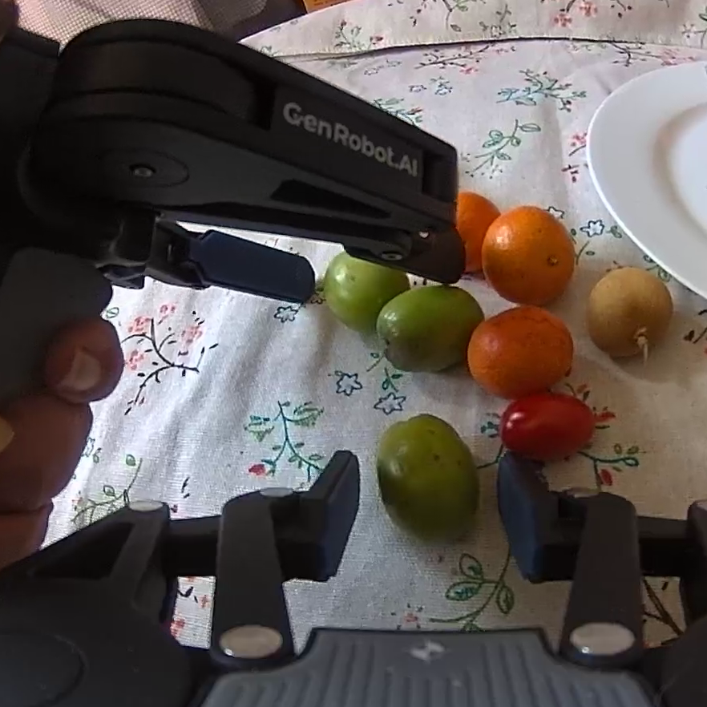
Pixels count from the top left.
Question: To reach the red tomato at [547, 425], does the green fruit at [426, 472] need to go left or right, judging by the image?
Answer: right

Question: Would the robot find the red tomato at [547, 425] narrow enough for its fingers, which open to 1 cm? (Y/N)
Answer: N

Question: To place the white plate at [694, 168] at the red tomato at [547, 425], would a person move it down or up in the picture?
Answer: down

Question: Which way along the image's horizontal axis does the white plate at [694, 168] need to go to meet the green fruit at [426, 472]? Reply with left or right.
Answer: left

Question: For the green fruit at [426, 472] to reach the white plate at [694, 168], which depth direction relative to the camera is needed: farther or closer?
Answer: farther

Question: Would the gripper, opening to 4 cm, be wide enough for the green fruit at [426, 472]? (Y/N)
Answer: Y

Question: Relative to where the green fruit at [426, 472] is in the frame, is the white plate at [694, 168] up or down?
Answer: up

